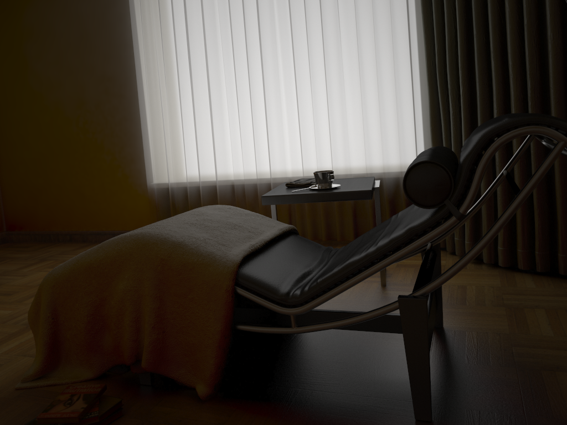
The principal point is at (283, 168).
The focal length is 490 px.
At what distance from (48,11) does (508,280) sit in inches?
155

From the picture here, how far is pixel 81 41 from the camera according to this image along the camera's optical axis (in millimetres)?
3977

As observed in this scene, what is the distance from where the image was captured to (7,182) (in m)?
4.43

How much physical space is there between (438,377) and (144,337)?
95 centimetres

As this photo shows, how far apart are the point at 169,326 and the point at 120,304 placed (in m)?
0.18

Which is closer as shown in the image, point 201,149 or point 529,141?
point 529,141

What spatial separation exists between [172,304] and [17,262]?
2.65 metres

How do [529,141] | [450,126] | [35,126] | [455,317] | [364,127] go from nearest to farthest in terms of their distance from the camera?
[529,141], [455,317], [450,126], [364,127], [35,126]

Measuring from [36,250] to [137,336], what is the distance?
288 cm

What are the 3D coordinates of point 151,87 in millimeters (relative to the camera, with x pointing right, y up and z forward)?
(-989, 612, 3679)

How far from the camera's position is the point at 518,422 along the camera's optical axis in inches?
50.2

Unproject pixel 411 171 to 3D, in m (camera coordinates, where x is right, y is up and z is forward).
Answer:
(0.34, -0.01, 1.30)

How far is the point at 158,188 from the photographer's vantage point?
12.2ft

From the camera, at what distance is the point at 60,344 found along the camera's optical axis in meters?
1.75

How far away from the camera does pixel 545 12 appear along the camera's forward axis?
226cm

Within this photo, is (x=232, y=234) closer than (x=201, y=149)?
Yes

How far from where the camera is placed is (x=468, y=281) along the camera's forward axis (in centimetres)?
238

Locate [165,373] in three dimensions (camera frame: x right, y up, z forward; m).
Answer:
(-0.38, -0.66, 1.56)

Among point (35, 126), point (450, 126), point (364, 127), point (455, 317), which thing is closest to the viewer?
point (455, 317)

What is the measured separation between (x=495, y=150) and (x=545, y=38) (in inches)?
54.9

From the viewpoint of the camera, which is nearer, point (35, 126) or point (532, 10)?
point (532, 10)

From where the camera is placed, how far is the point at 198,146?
3564mm

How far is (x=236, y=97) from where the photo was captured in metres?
3.46
